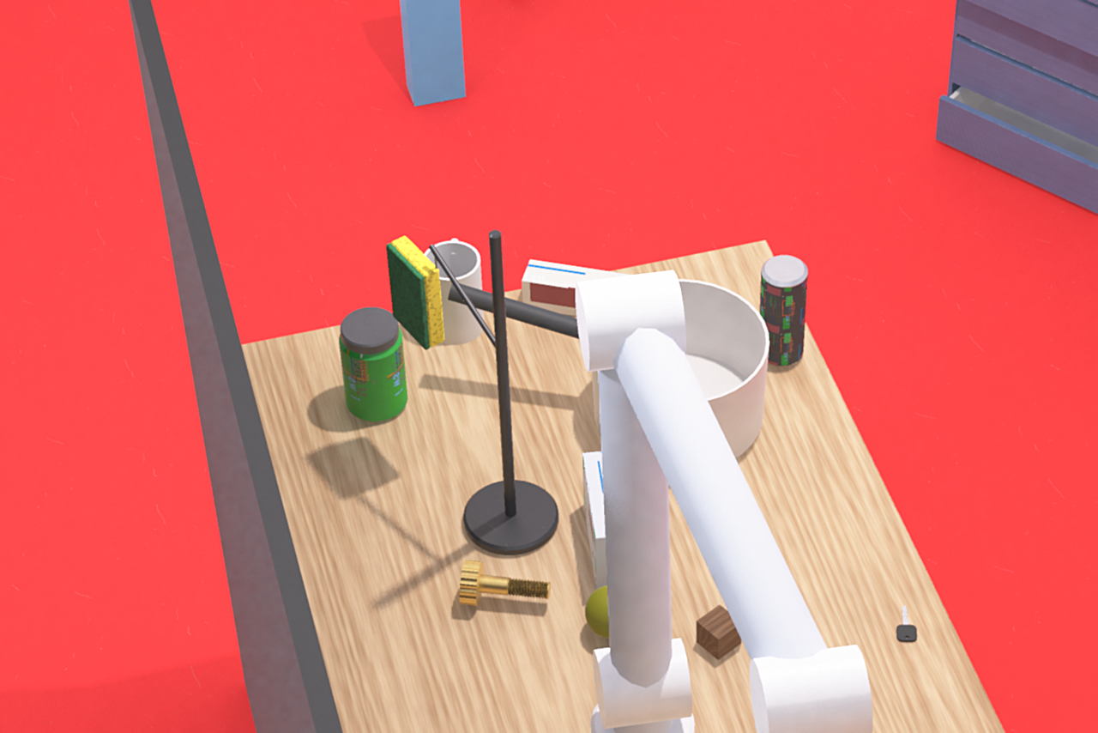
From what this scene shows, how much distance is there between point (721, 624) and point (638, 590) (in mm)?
275

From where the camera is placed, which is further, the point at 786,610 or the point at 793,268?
the point at 793,268

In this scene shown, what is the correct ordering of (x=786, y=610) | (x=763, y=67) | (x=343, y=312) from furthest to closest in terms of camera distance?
(x=763, y=67), (x=343, y=312), (x=786, y=610)

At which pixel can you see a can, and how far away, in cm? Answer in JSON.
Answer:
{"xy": [784, 308], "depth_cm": 305.3}

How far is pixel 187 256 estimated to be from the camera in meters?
2.642

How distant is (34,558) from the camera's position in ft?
12.408

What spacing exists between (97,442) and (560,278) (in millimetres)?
1046

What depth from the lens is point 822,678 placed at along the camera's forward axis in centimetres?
219.1

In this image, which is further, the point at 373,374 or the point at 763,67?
the point at 763,67

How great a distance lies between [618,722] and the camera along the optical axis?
2645 millimetres

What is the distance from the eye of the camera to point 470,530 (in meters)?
2.935

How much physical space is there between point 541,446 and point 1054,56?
1.468m

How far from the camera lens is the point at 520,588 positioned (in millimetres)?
2853

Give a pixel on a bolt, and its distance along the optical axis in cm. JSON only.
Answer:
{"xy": [496, 584], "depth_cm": 285.4}

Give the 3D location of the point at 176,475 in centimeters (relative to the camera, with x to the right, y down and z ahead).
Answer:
(-54.1, 15.8, 389.0)

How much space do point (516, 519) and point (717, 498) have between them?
693 millimetres

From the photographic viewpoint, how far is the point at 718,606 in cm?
282.1

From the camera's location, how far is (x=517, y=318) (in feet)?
9.908

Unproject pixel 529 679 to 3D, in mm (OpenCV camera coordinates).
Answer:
(-20, 327, 2801)
